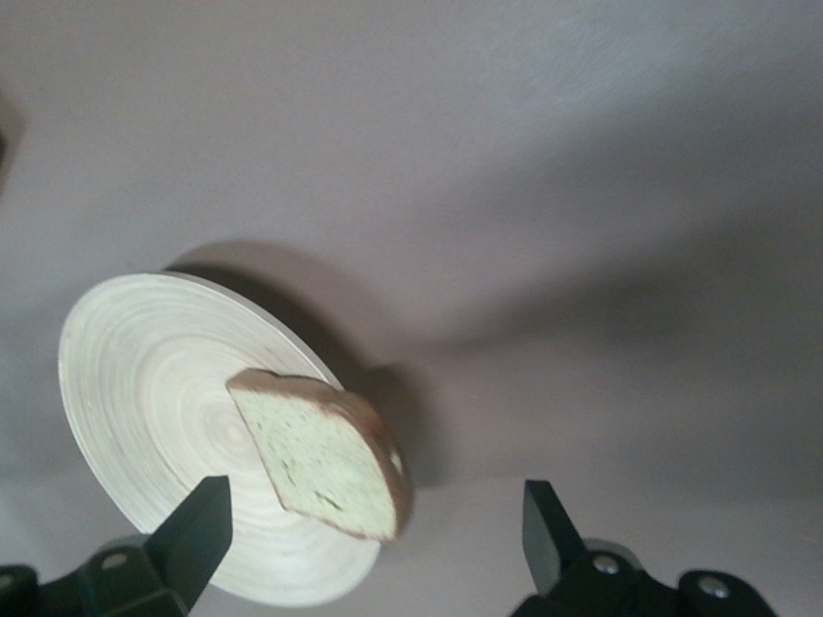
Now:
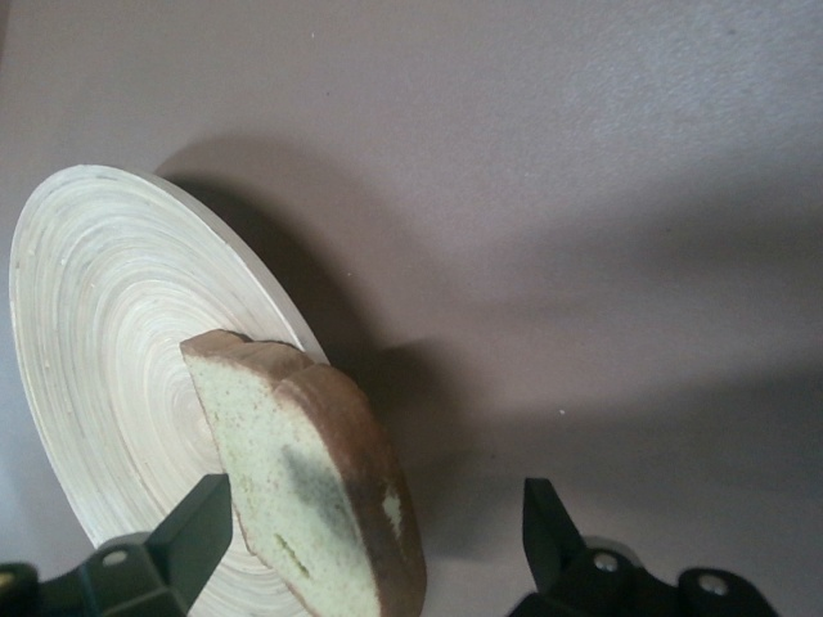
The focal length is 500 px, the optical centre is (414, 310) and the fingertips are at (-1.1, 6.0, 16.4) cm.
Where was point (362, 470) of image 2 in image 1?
[380, 445]
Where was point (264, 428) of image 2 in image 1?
[311, 430]
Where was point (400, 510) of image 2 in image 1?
[398, 462]
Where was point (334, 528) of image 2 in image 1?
[365, 477]
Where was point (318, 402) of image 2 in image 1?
[353, 414]
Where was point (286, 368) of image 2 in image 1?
[325, 396]
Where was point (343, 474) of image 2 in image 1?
[372, 449]
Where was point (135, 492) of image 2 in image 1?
[172, 489]
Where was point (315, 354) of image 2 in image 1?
[335, 383]
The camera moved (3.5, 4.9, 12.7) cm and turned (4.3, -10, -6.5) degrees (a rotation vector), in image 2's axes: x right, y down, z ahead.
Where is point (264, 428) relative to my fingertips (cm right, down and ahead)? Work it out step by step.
In image 1: (311, 430)
Lens distortion: small
Without the rotation = (311, 430) rotated by (-4.3, 10, 6.5) degrees = (383, 460)
Disparity in x = 383 - 264 = 119 px
Pixels from centre = 383 - 414 = -31 px
Depth = (focal length * move right - pixels from centre * move ahead) / disparity = (500 * 3.5 - (-31) * 12.7) / 119 = (1750 - (-393.7)) / 119 = 2143.7 / 119 = 18.0 cm
Right of the camera = (x - centre x) * depth / focal length = (264 - 414) * 18.0 / 500 = -5.4 cm
Down from the camera = (y - centre y) * depth / focal length = (428 - 310) * 18.0 / 500 = 4.2 cm
Offset = (right, down, depth) - fingertips = (-5.4, 4.2, 18.0) - (-1.1, 6.0, 16.4) = (-4.3, -1.8, 1.6) cm
Is that point where the fingertips would close? no
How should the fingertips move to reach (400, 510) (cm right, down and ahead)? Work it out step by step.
In image 1: (398, 462)
Lens distortion: small
Without the rotation = (398, 462) rotated by (-4.3, 10, 6.5) degrees = (466, 507)
Disparity in x = 466 - 400 = 66 px
Pixels from centre = 466 - 414 = 52 px
Depth = (focal length * move right - pixels from centre * move ahead) / disparity = (500 * 3.5 - 52 * 12.7) / 66 = (1750 - 660.4) / 66 = 1089.6 / 66 = 16.5 cm
Right of the camera = (x - centre x) * depth / focal length = (400 - 414) * 16.5 / 500 = -0.5 cm
Down from the camera = (y - centre y) * depth / focal length = (510 - 310) * 16.5 / 500 = 6.6 cm
Offset = (right, down, depth) - fingertips = (-0.5, 6.6, 16.5) - (-1.1, 6.0, 16.4) = (0.6, 0.6, 0.1) cm
Is that point where the fingertips would close? yes
